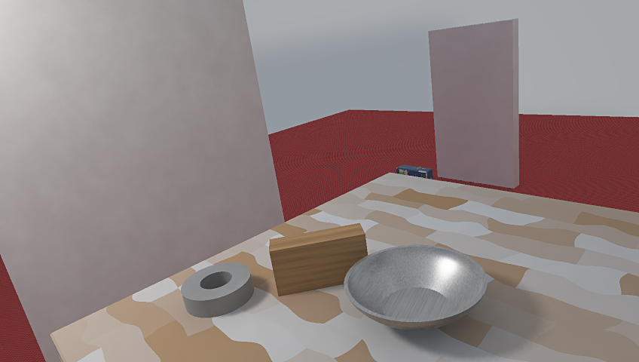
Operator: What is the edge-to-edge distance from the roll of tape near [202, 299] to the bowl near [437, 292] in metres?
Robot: 0.103 m
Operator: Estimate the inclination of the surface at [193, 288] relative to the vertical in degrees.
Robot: 90 degrees
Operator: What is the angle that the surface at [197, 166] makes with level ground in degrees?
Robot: 90 degrees
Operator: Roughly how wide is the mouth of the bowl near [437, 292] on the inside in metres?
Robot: 0.108 m
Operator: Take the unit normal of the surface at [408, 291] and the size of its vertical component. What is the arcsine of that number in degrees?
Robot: 89 degrees
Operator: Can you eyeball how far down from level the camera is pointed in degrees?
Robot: 18 degrees
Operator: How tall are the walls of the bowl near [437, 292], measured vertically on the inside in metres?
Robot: 0.027 m
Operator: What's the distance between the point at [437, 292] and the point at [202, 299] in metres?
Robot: 0.213 m
